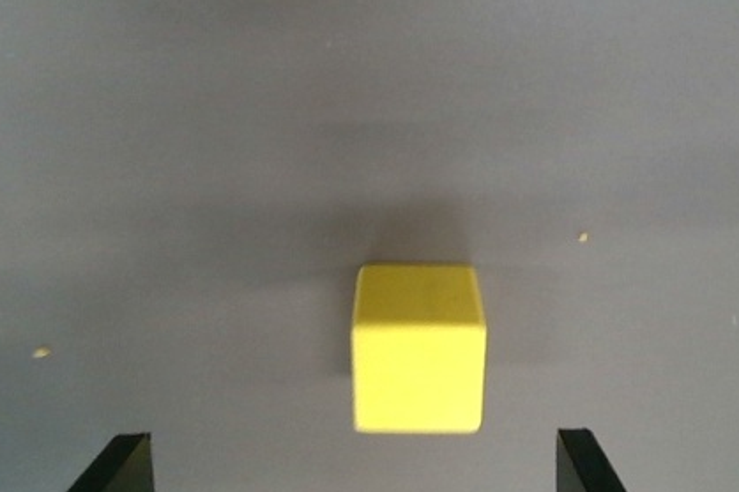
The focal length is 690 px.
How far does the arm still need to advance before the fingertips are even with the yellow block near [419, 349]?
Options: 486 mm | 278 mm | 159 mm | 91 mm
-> 91 mm
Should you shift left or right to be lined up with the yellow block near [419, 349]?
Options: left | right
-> right
